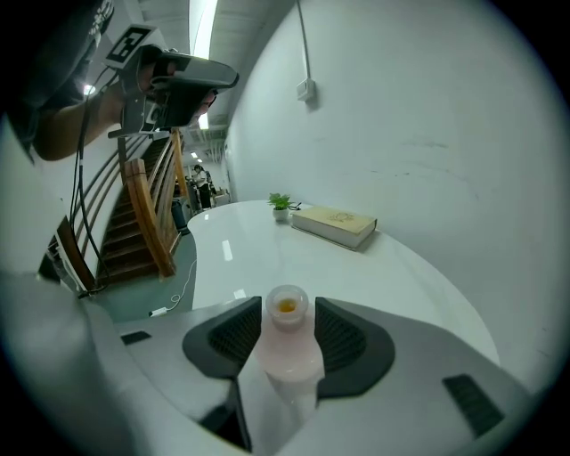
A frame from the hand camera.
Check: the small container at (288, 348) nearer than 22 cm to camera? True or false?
true
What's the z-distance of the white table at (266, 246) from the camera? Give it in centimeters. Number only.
32.6
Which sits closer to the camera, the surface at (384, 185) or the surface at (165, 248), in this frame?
surface at (384, 185)
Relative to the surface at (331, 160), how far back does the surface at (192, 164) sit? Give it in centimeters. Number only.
330.2
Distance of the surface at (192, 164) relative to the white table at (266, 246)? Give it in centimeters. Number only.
523.1
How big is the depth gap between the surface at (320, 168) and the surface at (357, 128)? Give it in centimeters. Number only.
22.2
